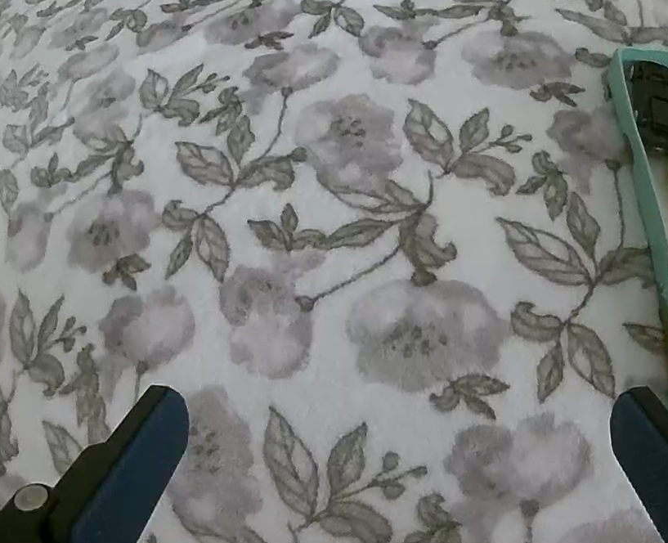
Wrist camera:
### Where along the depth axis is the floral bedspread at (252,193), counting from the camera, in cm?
Looks like 29.5 cm.

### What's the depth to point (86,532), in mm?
About 67 mm from the camera.

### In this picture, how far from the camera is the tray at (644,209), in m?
Somewhere near 0.236 m.

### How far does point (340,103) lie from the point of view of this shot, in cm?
Depth: 31.2 cm.

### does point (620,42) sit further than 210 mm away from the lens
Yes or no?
yes

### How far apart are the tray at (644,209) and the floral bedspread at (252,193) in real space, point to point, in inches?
Looks like 8.9 in.

